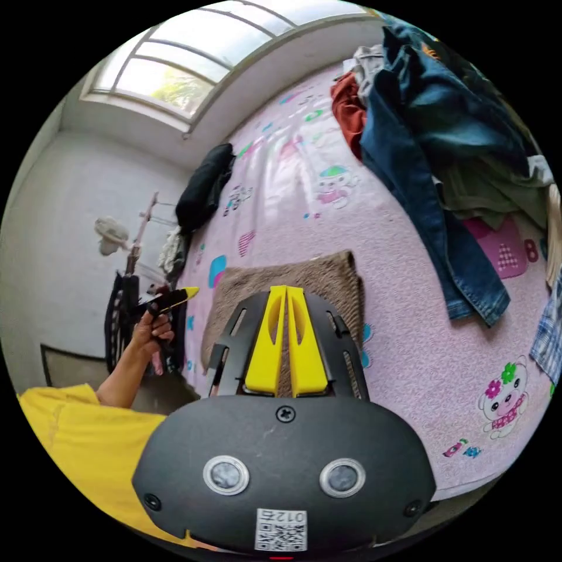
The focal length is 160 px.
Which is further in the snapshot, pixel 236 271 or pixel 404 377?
pixel 236 271

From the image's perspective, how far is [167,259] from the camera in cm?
101.2

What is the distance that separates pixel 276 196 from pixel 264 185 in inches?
4.75

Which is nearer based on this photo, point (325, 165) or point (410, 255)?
point (410, 255)

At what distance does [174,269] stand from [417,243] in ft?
4.100

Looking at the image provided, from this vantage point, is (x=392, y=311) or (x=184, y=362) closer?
(x=392, y=311)

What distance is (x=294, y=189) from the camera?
0.427m

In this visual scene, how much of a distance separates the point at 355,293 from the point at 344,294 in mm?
15

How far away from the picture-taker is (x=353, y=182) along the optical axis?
30.8cm

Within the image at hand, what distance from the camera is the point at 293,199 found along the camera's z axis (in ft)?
1.379

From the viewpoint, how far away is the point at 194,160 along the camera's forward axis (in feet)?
5.469

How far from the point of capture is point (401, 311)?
0.701 ft

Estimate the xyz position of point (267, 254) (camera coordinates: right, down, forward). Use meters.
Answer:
(-0.040, -0.088, 0.440)

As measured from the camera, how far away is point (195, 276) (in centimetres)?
80.6

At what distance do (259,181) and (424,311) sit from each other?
667mm

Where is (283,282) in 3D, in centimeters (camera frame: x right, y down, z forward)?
(0.3, -0.8, 29.1)

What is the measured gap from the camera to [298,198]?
406 millimetres

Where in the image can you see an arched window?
(175,52)
